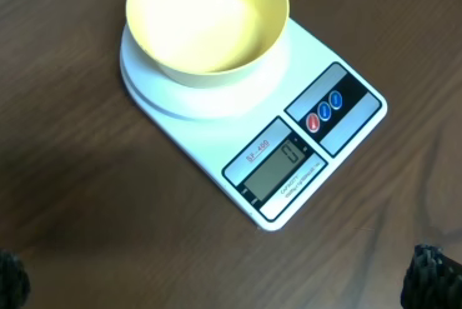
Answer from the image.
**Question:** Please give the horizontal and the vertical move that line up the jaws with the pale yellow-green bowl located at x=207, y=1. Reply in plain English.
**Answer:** The alignment correction needed for the pale yellow-green bowl in the end effector's frame is 9 mm left and 21 mm up.

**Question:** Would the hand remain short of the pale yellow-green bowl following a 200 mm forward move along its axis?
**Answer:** yes

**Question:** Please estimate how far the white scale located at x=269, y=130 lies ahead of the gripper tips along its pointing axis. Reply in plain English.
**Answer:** Looking down the gripper's axis, the fingertips are behind the white scale by 221 mm.

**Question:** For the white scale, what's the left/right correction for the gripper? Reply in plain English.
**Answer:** The side offset from the fingertips to the white scale works out to 40 mm right.

